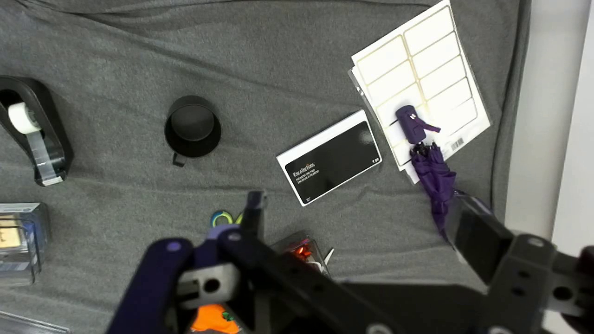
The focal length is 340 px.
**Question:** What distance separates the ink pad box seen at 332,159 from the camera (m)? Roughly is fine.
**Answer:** 0.68 m

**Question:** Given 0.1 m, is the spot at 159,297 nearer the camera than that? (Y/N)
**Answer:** Y

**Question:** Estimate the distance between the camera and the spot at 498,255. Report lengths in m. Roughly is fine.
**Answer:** 0.12 m

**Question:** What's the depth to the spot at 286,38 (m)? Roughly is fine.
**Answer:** 0.58 m

